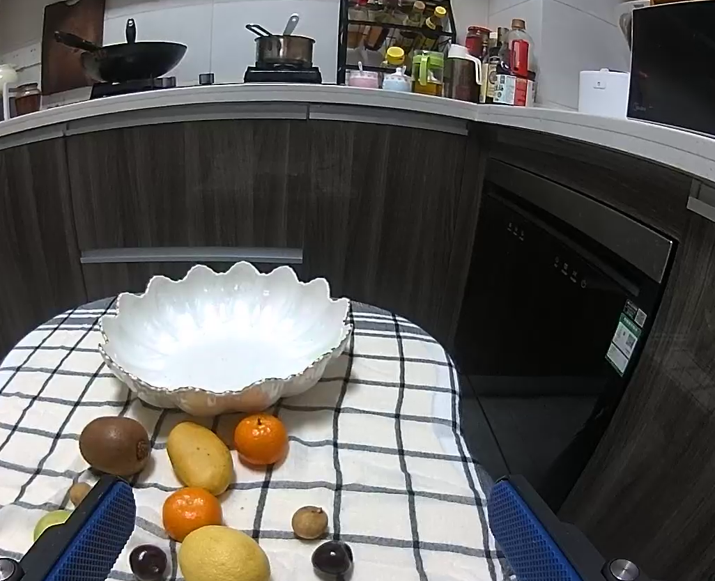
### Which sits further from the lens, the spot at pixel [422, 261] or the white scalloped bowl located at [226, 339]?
the spot at pixel [422, 261]

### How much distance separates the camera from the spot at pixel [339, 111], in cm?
around 89.3 cm

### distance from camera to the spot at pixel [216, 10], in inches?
around 47.9 in

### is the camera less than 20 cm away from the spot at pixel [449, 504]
no

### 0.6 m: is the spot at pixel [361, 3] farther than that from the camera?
yes

